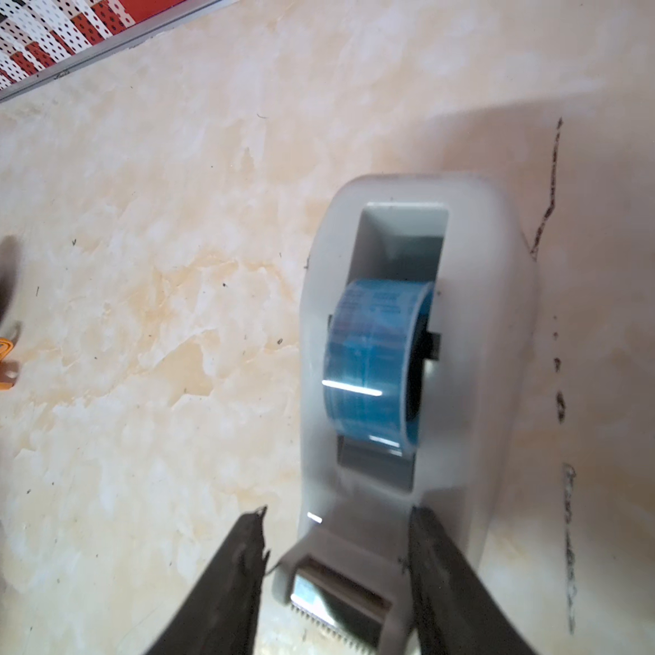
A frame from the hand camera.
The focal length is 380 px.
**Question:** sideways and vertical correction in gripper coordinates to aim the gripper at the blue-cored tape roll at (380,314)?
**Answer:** 1.1 cm right, 5.3 cm up.

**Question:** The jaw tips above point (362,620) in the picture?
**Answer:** Yes.

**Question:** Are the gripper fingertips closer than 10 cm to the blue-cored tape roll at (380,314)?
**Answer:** Yes.

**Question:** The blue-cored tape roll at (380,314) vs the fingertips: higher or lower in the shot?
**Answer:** Higher.

